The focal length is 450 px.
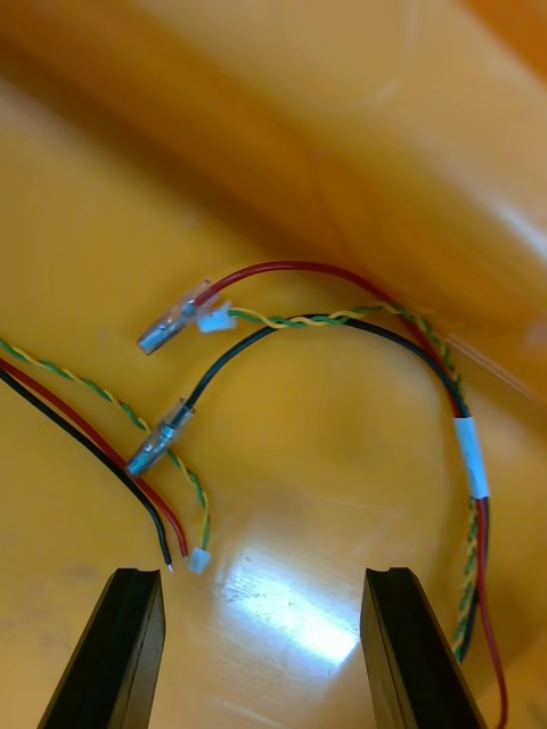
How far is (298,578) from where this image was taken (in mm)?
132

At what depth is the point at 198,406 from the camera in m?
0.11

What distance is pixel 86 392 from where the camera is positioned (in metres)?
0.11

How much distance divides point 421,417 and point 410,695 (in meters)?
0.06

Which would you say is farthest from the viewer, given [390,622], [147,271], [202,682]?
[202,682]

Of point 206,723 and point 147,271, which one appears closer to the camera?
point 147,271

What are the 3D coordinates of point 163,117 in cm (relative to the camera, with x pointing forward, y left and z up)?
(9.4, 2.1, 5.2)

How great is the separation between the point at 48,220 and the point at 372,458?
3.89 inches

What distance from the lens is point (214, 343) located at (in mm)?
110

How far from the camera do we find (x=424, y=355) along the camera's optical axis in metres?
0.11

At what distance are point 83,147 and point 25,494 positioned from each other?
8.9 cm

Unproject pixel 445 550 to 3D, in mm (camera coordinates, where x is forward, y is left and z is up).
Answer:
(131, -53, -55)

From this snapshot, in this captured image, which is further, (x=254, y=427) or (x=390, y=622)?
(x=254, y=427)

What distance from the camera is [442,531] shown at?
0.13 metres

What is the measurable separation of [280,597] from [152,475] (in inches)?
2.16

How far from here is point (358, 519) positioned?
0.13 metres

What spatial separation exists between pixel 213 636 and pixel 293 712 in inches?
1.67

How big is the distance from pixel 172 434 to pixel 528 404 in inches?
3.68

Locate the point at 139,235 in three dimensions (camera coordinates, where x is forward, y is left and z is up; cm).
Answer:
(10.2, 2.8, 2.9)

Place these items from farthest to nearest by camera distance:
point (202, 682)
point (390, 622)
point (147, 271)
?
1. point (202, 682)
2. point (147, 271)
3. point (390, 622)

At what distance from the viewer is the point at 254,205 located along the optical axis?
3.98 inches

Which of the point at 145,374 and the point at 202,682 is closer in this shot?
the point at 145,374

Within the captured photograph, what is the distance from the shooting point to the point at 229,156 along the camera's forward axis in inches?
3.72
